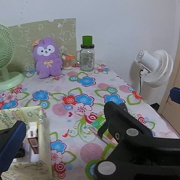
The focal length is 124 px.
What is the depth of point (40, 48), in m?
0.61
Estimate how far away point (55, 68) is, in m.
0.62
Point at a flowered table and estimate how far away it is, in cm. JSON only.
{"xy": [72, 88], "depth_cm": 53.5}
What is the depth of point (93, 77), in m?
0.61
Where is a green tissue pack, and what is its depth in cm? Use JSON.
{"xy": [97, 124], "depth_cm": 31.5}
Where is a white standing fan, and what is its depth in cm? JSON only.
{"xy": [154, 66], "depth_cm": 70.3}
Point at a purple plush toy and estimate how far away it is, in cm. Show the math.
Position in the image: (48, 58)
Opposite edges: (34, 60), (59, 55)
Apparent size = √((59 - 34)² + (60 - 55)²) = 25 px
Actual size ≈ 13.3 cm
Distance from the camera = focal length · actual size / apparent size = 124 · 13.3 / 25 = 66.0 cm
